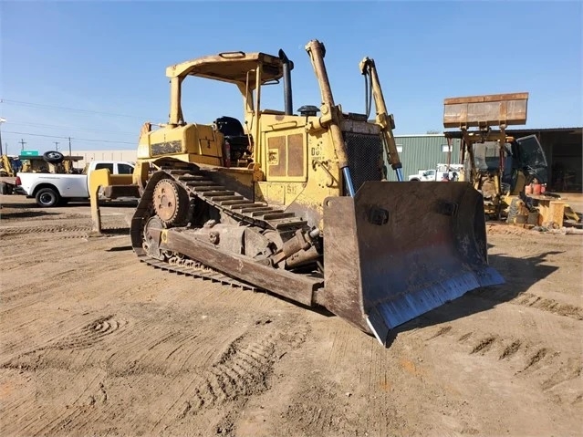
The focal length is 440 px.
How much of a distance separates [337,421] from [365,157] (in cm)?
376

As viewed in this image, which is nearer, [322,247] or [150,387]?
[150,387]

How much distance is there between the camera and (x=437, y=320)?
4.33 meters

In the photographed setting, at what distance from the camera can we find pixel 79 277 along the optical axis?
19.9ft

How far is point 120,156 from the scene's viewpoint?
60562mm

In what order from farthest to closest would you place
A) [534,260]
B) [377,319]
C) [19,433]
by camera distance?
[534,260] > [377,319] > [19,433]

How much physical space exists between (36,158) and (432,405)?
2692cm

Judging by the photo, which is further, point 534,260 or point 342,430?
point 534,260

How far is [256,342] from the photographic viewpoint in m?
3.85

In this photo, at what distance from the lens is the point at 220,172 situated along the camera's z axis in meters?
6.27

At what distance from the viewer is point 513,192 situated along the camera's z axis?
44.0 feet

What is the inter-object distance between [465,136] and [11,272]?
1160 cm

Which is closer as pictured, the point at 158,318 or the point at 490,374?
the point at 490,374

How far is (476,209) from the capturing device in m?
5.89

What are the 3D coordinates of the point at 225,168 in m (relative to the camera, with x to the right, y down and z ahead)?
(-0.94, -0.72, 6.27)

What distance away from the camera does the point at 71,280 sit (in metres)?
5.92

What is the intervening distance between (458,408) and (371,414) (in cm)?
57

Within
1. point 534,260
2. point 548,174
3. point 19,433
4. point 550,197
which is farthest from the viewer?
point 548,174

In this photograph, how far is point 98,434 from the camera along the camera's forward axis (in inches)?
100

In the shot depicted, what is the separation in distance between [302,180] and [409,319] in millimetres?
2340

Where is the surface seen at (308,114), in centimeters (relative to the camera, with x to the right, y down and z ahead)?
(22, -134, 561)

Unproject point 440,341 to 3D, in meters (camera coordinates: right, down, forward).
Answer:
(1.31, 1.08, 3.84)

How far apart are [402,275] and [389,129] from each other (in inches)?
96.2
